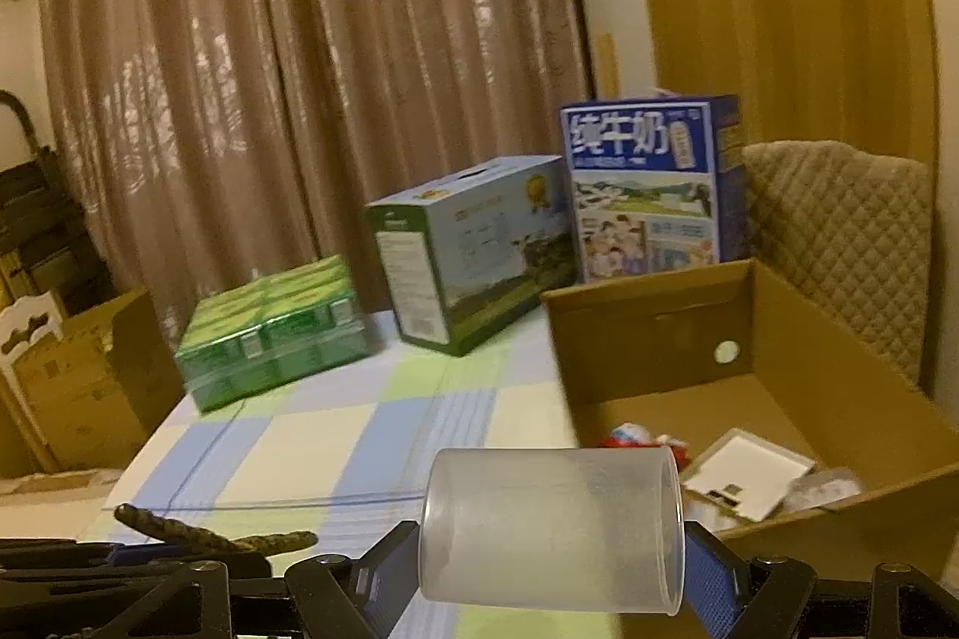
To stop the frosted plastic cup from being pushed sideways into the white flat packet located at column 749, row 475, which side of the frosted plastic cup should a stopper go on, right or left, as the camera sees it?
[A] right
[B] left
[A]
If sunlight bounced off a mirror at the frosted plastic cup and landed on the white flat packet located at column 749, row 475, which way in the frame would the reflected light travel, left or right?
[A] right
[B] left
[A]
